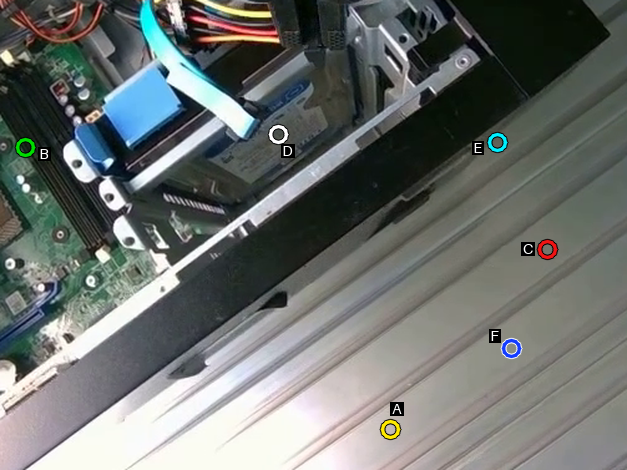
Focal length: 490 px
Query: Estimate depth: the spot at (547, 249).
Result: 31.8 cm.
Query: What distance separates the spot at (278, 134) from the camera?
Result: 25.8 cm.
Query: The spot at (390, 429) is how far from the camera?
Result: 32.7 cm.
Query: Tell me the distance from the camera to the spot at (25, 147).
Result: 33.8 cm.
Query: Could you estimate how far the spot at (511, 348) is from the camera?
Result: 31.9 cm.
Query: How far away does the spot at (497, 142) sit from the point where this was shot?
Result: 32.5 cm.
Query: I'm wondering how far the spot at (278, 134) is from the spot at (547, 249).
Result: 19.5 cm.
